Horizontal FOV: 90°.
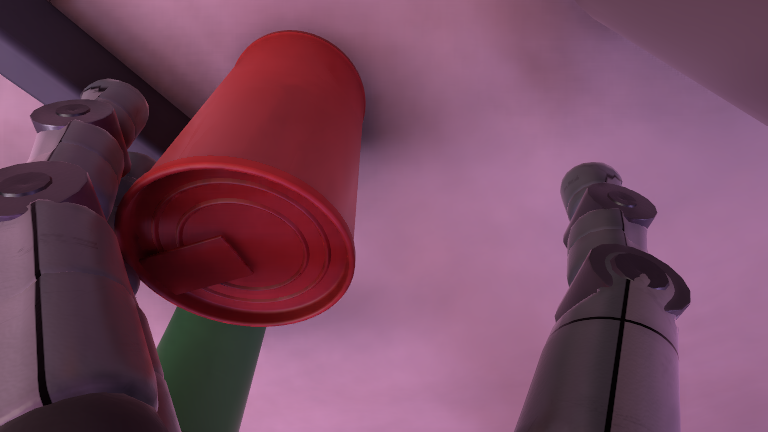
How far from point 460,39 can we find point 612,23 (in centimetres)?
5.1

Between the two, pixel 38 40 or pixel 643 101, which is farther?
pixel 643 101

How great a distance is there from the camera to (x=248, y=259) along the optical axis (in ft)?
0.312

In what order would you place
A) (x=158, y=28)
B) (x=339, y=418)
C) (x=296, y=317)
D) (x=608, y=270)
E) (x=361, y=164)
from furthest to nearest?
(x=339, y=418) > (x=361, y=164) > (x=158, y=28) > (x=296, y=317) > (x=608, y=270)

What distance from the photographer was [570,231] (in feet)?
0.356

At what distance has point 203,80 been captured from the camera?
0.502 ft

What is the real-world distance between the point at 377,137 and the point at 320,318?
14.0cm

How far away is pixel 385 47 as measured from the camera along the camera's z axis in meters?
0.145

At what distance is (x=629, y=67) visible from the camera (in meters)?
0.151

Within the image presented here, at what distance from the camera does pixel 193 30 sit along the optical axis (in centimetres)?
14.1

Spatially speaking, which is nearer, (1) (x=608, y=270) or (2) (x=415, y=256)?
(1) (x=608, y=270)

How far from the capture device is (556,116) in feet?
0.537

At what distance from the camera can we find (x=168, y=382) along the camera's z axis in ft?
0.575

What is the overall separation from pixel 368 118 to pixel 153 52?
85mm

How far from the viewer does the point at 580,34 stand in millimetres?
143

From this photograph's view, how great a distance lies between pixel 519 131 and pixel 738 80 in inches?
4.09

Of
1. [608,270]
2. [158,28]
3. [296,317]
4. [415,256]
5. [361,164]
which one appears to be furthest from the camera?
[415,256]

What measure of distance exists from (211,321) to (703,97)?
247 mm

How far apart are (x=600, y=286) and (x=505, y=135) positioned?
104 millimetres

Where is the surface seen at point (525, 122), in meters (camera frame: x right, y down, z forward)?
(0.061, -0.040, 0.165)

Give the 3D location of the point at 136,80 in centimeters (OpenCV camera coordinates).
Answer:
(-9.5, -5.2, 14.8)

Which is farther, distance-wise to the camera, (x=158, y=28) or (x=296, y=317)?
(x=158, y=28)

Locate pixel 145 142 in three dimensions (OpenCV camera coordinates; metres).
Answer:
(-0.085, -0.026, 0.138)
